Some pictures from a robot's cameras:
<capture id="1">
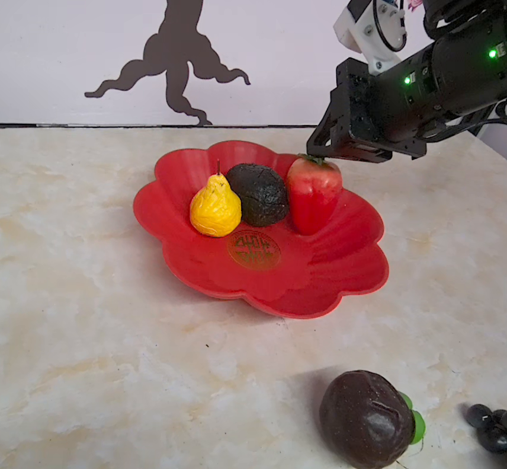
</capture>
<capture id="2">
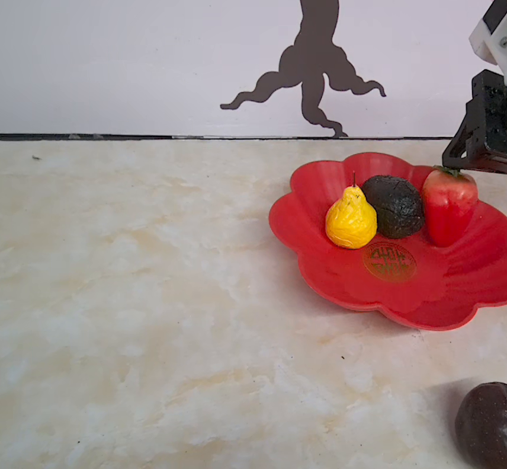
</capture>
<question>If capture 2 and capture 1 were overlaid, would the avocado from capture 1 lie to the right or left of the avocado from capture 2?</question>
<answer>left</answer>
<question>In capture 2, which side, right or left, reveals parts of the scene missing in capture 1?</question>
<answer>left</answer>
